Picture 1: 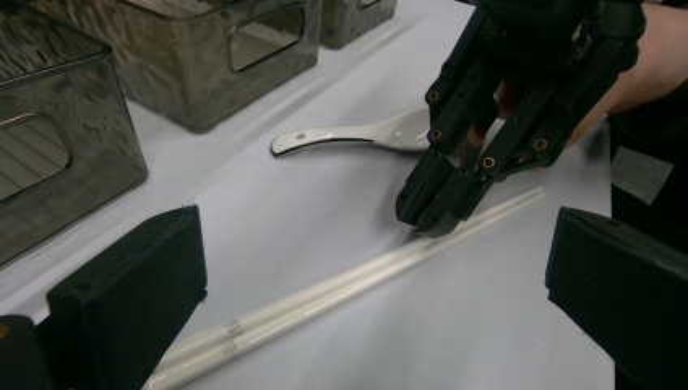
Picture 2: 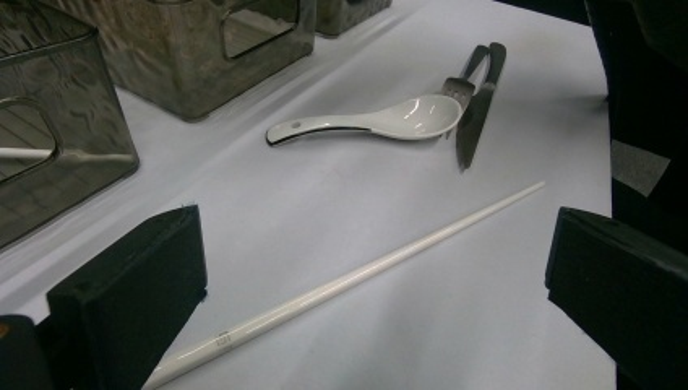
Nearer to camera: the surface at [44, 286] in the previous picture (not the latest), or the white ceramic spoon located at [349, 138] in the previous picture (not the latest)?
the surface at [44, 286] in the previous picture (not the latest)
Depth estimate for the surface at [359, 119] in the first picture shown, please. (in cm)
27.8 cm
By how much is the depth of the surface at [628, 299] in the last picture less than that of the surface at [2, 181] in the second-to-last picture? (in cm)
12.7 cm
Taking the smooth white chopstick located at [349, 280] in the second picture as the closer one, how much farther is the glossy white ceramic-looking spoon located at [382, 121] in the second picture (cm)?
8.2 cm
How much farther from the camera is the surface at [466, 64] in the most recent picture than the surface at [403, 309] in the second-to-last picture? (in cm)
17.7 cm
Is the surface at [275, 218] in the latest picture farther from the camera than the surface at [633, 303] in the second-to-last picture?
yes
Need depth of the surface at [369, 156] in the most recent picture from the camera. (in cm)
23.6 cm
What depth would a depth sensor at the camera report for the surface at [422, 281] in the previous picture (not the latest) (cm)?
18.3 cm
